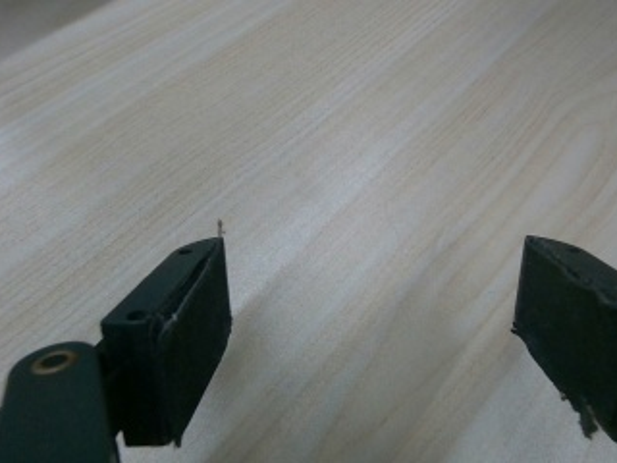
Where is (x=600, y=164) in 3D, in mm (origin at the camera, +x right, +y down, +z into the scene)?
(106, -24, 143)

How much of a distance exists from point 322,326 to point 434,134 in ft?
0.263

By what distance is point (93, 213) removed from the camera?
0.433 ft

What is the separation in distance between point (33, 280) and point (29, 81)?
0.077 metres

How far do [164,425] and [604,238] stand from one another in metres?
0.139

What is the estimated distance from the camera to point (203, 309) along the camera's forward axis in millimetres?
81

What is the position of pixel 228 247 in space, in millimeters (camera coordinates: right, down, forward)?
(-24, 5, 128)

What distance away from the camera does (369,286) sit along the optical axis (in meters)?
0.122

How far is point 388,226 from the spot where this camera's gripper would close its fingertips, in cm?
2.2

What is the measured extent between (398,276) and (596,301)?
62 millimetres

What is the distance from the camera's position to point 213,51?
6.41 inches

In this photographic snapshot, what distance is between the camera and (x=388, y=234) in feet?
0.427

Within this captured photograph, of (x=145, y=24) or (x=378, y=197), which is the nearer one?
(x=378, y=197)

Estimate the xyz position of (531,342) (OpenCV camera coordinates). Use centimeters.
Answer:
(4.9, 2.4, 8.8)

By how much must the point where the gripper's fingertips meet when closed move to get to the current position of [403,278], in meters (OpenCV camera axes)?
(0.010, 0.007, 0.011)

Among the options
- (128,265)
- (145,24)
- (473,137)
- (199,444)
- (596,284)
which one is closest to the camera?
(596,284)

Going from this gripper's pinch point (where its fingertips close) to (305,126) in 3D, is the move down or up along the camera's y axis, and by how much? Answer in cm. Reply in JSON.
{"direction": "up", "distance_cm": 4.4}

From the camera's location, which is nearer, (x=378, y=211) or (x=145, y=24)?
(x=378, y=211)

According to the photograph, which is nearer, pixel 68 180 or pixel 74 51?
pixel 68 180

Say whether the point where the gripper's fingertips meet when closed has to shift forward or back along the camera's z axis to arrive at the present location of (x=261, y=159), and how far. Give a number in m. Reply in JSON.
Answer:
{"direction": "forward", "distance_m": 0.029}

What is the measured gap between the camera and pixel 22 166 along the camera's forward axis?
0.139 meters

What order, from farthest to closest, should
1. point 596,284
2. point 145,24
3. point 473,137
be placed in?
1. point 145,24
2. point 473,137
3. point 596,284

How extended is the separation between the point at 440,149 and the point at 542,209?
4.0cm

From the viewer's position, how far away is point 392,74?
0.524 feet

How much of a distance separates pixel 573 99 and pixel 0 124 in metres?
0.207

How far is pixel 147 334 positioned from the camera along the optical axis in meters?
0.064

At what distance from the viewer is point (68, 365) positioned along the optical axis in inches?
2.50
